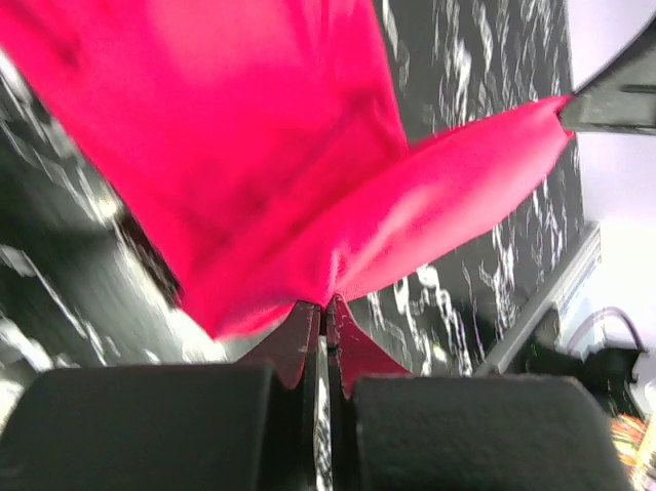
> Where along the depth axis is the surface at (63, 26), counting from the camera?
0.192m.
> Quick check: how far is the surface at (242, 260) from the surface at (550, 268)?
0.545m.
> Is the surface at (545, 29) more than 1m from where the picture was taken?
No.
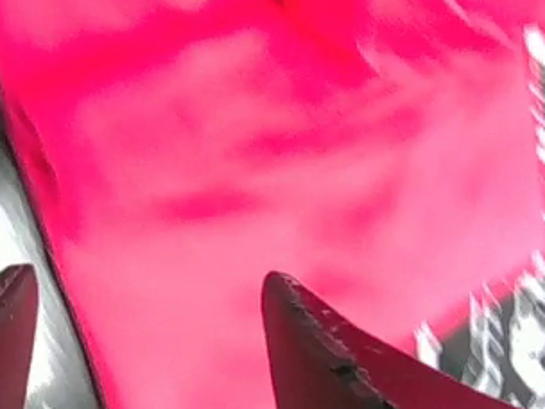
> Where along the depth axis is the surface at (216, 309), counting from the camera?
0.238m.
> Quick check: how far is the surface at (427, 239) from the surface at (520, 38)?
0.089m.
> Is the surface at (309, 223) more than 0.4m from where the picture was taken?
No.
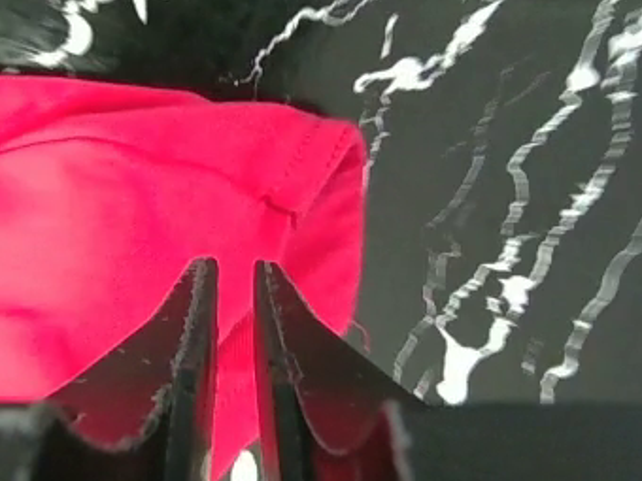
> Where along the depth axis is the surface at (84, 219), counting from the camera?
0.189m.
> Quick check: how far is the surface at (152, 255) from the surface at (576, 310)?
0.144m.
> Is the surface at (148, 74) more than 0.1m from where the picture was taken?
Yes.
